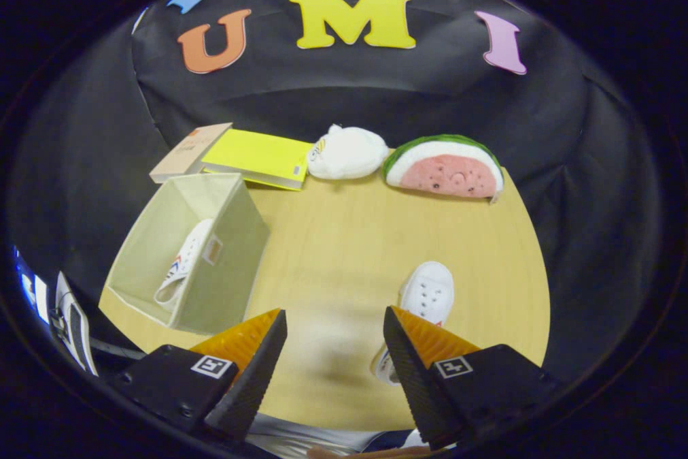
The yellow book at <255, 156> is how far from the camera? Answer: 49.6 cm
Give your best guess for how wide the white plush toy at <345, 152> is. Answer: 18.4 cm
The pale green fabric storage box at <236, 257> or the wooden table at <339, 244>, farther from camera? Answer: the wooden table
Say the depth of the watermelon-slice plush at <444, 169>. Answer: 40.7 cm
